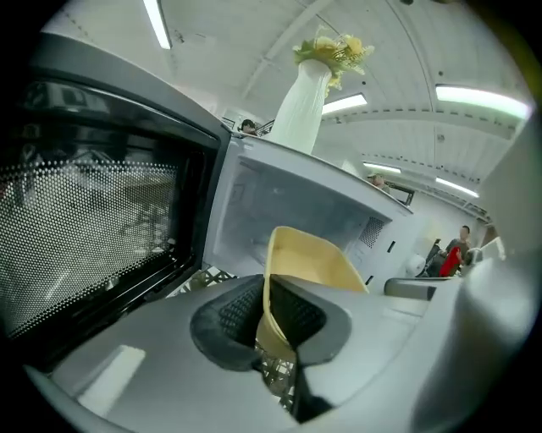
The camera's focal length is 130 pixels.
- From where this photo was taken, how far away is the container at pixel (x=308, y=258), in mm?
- Approx. 195 millimeters
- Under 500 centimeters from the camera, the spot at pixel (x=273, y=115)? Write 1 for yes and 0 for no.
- 1
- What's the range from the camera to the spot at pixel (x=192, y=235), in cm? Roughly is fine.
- Approx. 17 centimeters
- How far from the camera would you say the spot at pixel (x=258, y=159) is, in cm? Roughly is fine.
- Approx. 17 centimeters
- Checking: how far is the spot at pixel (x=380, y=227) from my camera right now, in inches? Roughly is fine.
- Approx. 8 inches
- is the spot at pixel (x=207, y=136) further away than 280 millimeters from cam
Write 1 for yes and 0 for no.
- 0
